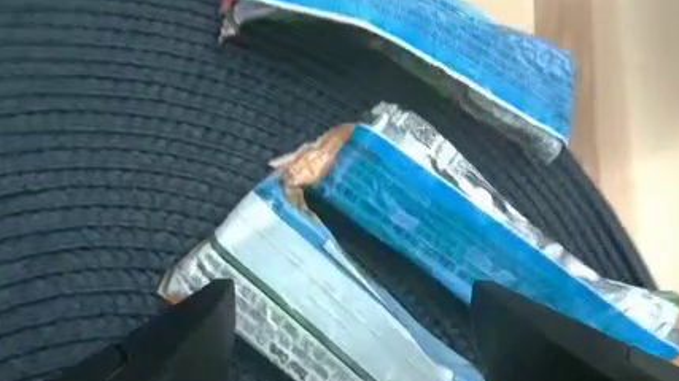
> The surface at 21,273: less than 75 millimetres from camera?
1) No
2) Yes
1
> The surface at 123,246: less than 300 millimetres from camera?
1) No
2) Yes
2
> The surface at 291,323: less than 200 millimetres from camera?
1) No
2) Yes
2
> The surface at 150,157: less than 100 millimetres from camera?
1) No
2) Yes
1
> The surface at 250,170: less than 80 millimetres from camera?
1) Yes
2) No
2
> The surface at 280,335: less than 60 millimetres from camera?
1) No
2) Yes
1
